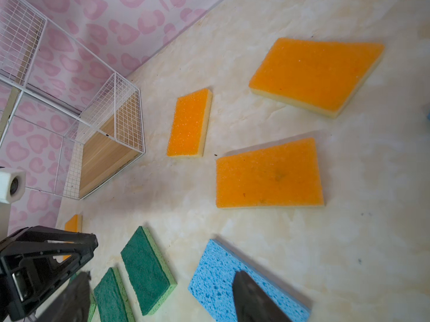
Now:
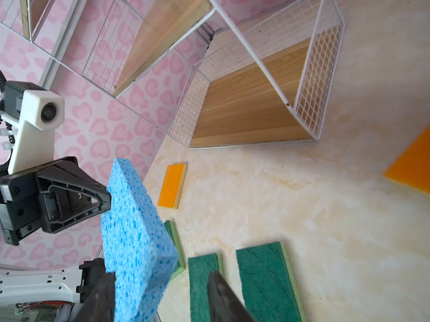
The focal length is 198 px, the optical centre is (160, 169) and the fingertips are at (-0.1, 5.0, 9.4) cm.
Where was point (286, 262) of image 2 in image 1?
[147, 236]
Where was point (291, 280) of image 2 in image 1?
[152, 246]
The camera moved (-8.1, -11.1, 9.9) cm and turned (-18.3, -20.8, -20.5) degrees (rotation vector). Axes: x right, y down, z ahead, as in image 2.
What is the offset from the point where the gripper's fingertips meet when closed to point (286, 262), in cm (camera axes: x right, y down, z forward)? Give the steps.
Match in image 1: (147, 236)
Lens distortion: small
Without the rotation = (147, 236) rotated by (18.3, 20.8, 20.5) degrees = (207, 176)
Disparity in y = 176 - 262 = -86 px
Pixels from centre = 176 - 169 = 7 px
Depth = (focal length * move down - pixels from centre * move ahead) / disparity = (198 * (-11.1) - 7 * 9.9) / (-86) = (-2197.8 - 69.3) / (-86) = -2267.1 / (-86) = 26.4 cm
Right of the camera ~ 16.8 cm
Down from the camera ~ 11.5 cm
From the fingertips = (right, down, depth) - fingertips = (16.8, 11.5, 26.4) - (-0.1, 5.0, 9.4) = (16.9, 6.5, 17.0) cm
Is that point where the fingertips would close? no
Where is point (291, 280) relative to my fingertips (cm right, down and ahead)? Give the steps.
Match in image 1: (152, 246)
Lens distortion: small
Without the rotation = (152, 246) rotated by (18.3, 20.8, 20.5) degrees = (208, 187)
Disparity in y = 187 - 280 = -93 px
Pixels from centre = 187 - 169 = 18 px
Depth = (focal length * move down - pixels from centre * move ahead) / disparity = (198 * (-11.1) - 18 * 9.9) / (-93) = (-2197.8 - 178.2) / (-93) = -2376 / (-93) = 25.5 cm
Right of the camera ~ 16.9 cm
Down from the camera ~ 13.3 cm
From the fingertips = (right, down, depth) - fingertips = (16.9, 13.3, 25.5) - (-0.1, 5.0, 9.4) = (17.0, 8.3, 16.1) cm
Is that point where the fingertips would close? no
